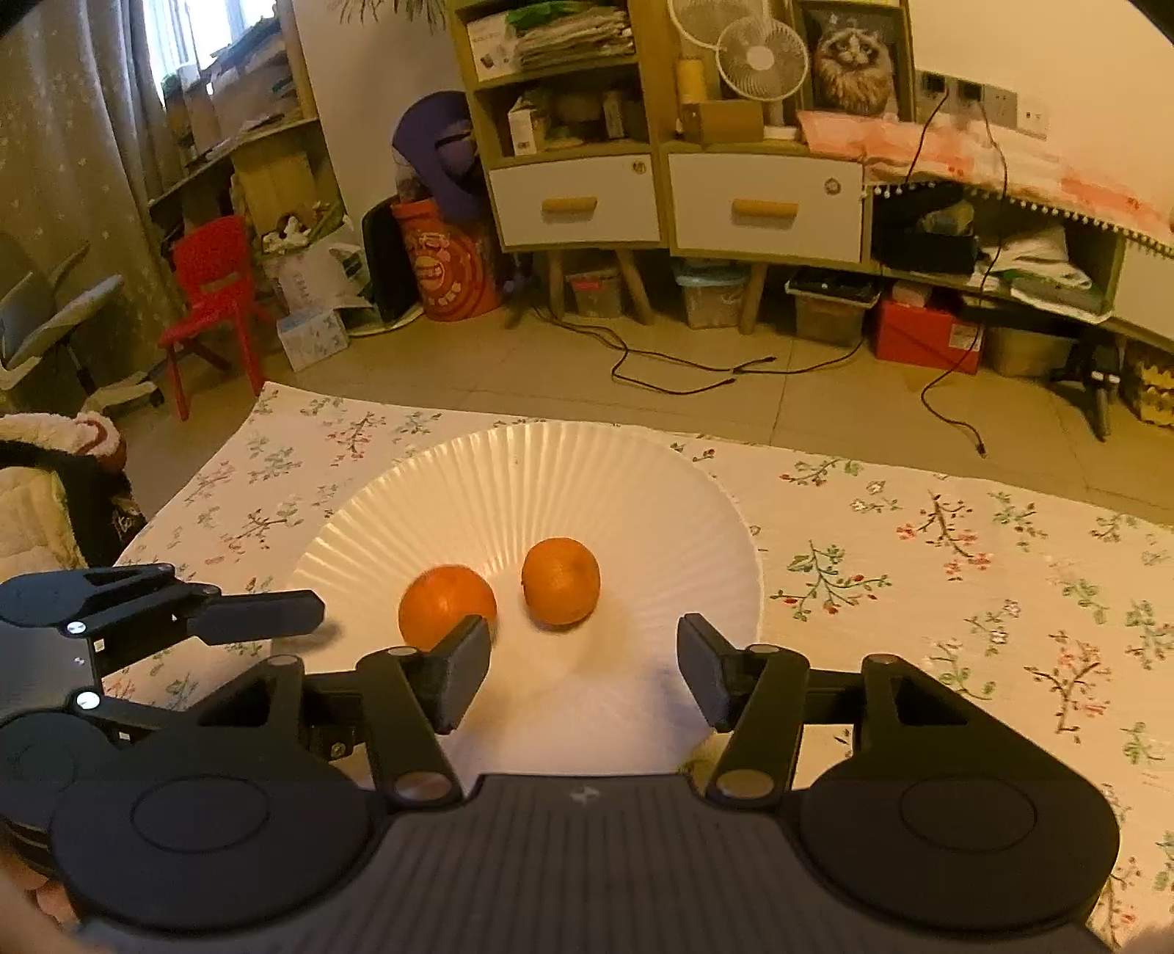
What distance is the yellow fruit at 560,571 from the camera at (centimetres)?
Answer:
22.6cm.
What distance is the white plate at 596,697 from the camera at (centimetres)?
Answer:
20.4cm.
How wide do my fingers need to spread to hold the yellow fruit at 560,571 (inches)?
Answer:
I'd put it at 1.3in.
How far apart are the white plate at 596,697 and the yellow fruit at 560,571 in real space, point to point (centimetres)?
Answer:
About 5.4cm, straight-line.
